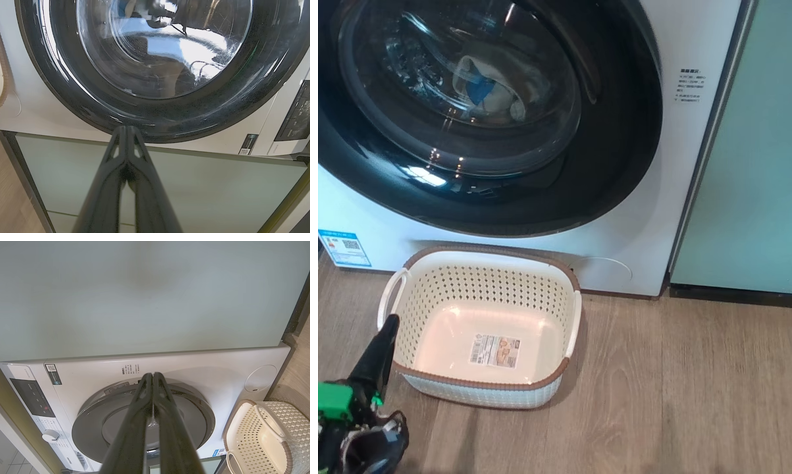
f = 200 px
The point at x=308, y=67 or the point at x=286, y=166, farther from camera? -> the point at x=286, y=166
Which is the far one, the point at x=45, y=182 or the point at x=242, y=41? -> the point at x=45, y=182
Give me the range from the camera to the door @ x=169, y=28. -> ~14.5 inches
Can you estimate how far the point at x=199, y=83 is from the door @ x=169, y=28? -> ~4.9 inches
